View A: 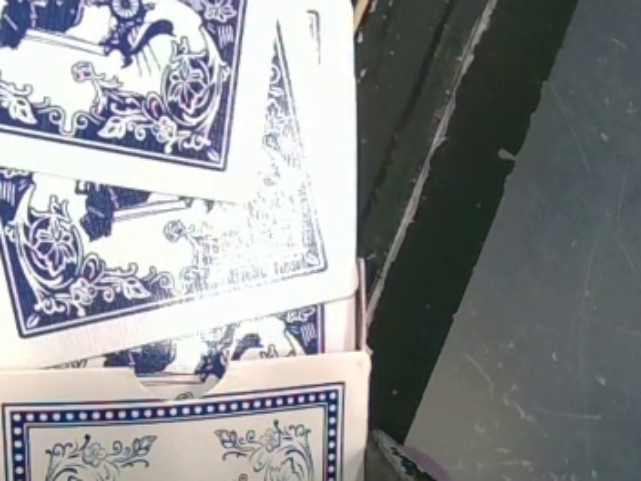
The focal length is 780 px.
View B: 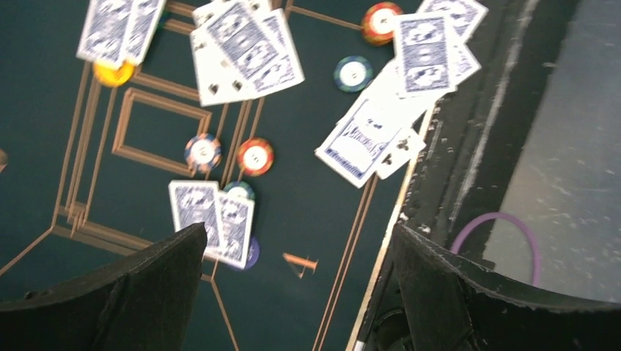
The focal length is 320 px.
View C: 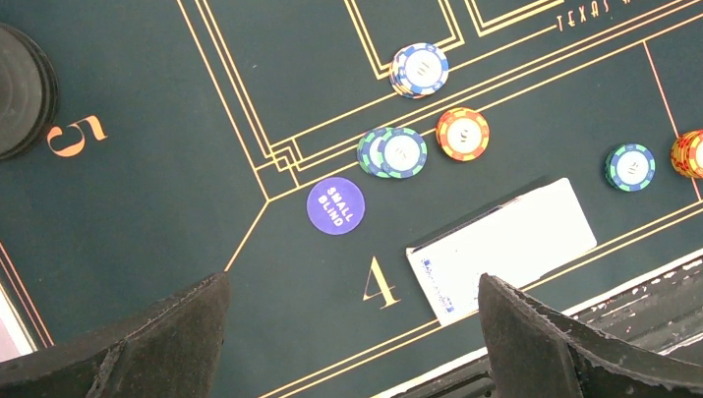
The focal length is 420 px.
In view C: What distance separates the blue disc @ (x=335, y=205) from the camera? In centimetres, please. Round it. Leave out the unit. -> 35
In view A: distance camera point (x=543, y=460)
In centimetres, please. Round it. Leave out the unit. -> 45
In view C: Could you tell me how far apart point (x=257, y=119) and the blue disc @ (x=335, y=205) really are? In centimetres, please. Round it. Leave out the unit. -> 9
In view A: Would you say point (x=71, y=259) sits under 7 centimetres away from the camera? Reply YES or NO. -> NO
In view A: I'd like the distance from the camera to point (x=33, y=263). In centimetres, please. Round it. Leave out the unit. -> 11
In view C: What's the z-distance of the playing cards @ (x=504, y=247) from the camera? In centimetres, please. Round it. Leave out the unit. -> 34
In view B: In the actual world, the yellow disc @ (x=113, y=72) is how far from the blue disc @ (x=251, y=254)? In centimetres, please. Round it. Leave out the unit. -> 27
